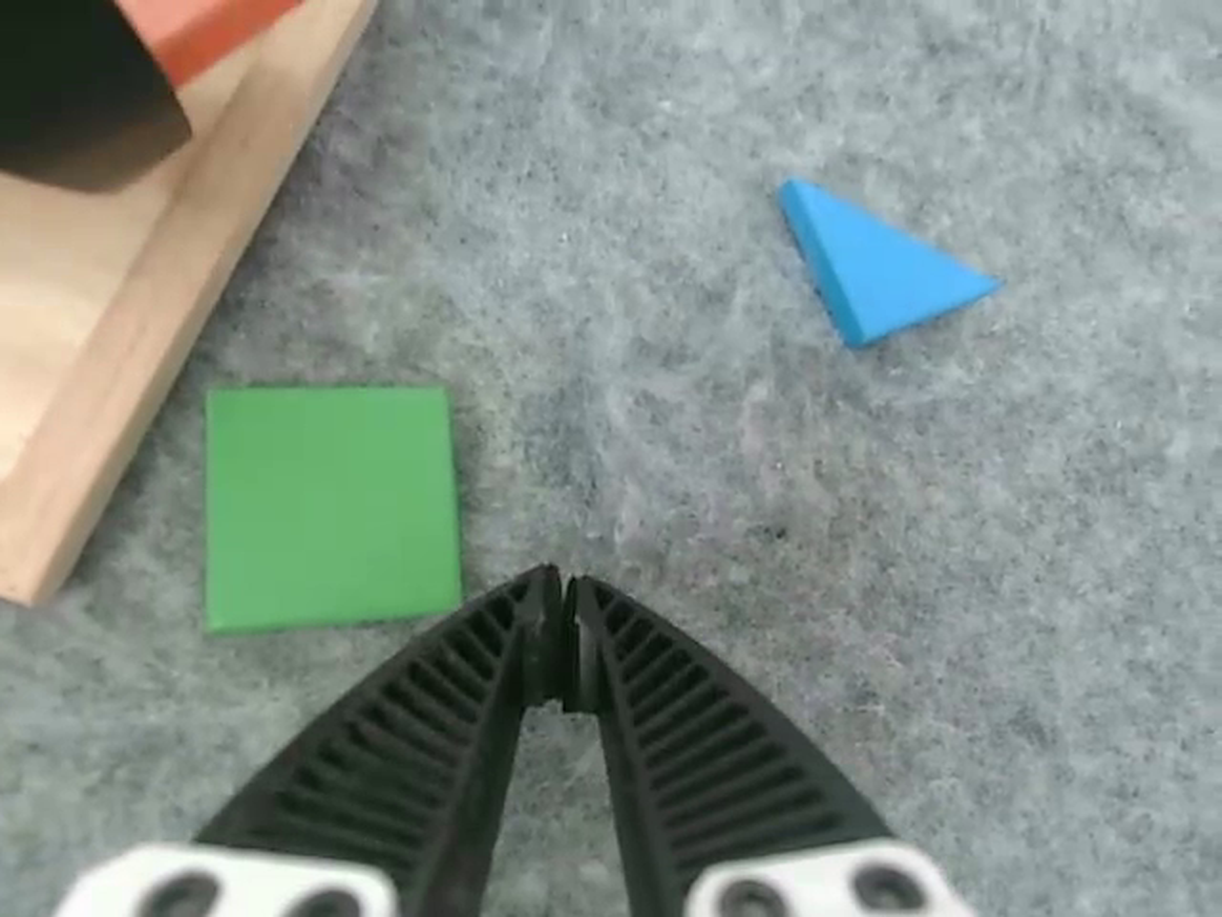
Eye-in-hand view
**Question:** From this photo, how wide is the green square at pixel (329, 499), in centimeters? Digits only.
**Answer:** 3.7

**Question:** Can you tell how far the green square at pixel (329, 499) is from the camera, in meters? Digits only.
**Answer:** 0.133

